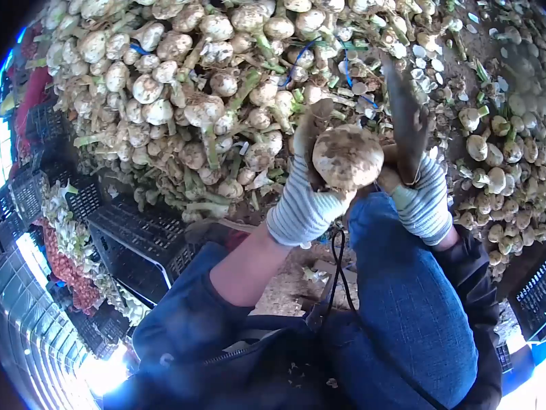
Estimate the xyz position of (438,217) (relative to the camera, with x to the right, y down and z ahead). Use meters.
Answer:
(0.179, 0.012, 0.176)

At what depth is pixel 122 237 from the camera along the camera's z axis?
50.6cm

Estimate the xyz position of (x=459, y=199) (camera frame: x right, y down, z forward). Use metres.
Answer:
(0.470, -0.019, 0.375)

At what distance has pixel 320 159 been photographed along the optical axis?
0.591 feet

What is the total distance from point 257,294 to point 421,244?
0.771ft

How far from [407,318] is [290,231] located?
150mm

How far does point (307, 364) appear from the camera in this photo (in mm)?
232

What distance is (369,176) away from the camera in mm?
166

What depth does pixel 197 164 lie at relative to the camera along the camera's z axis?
16.10 inches

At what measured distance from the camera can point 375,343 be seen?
0.152 meters

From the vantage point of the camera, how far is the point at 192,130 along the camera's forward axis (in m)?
0.375

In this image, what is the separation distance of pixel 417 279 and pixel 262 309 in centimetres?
74.6

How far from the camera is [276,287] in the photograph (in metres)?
0.721

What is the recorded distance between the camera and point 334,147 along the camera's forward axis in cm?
17.0

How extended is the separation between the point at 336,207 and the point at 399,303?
0.124 metres

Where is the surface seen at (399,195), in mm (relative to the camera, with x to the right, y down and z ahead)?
(134, -11, 194)
